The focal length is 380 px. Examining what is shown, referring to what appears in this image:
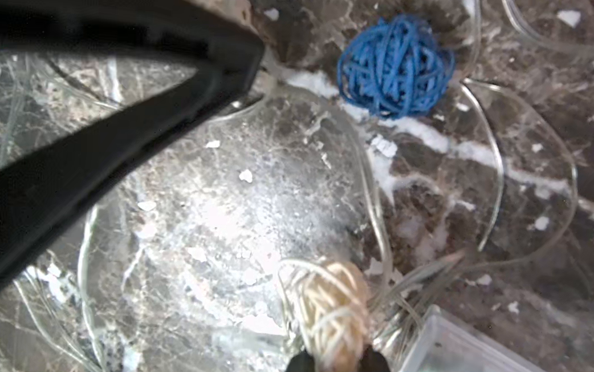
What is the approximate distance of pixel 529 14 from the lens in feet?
0.358

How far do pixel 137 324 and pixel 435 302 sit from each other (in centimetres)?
11.4

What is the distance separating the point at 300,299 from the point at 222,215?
0.060 metres

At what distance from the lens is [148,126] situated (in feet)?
0.272

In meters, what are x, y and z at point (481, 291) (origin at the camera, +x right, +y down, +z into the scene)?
(0.061, 0.032, 0.124)

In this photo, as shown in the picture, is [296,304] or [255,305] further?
[255,305]

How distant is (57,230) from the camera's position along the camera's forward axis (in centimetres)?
7.5

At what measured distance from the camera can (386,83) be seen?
0.341 ft

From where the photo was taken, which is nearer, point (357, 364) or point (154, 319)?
point (357, 364)

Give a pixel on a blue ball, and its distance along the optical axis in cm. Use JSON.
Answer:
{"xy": [393, 67], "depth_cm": 10.2}

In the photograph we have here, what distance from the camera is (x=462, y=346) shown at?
12.6cm

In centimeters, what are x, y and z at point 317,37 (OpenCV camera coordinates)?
(0.7, -4.7, 12.7)

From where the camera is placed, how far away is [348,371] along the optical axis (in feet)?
0.284

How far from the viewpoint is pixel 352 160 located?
0.424 ft

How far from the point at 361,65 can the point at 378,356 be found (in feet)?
0.233

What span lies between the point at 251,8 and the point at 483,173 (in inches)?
3.70

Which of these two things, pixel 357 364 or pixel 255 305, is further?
pixel 255 305

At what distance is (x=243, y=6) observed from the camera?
127mm
